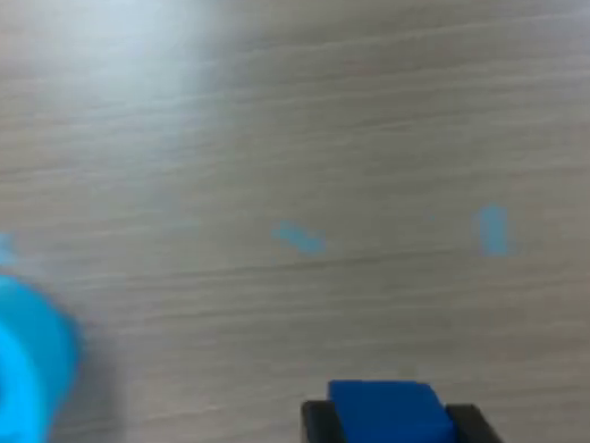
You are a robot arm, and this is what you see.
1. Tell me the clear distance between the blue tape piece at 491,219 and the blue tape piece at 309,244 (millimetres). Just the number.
74
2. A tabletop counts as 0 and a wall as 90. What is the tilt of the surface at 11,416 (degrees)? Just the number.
16
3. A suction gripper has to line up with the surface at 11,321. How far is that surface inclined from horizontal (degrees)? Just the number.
80
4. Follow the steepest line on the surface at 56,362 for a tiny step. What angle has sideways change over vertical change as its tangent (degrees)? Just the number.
6
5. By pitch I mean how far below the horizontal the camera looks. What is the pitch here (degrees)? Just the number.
82
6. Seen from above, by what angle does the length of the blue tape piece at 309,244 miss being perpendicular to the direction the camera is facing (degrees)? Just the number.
29
